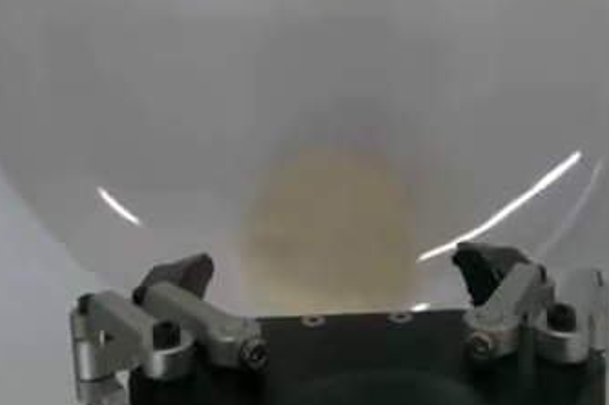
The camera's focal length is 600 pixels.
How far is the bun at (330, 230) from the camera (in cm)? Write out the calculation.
Real size ~ 8.3 cm
Opposite edges: (246, 235), (415, 227)
Size in pixels = sqrt((415 - 246)**2 + (235 - 227)**2) = 169 px
Depth = focal length * real size / size in pixels = 600 * 8.3 / 169 = 29.5 cm
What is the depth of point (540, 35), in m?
0.31
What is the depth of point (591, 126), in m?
0.31
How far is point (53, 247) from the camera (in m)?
0.28
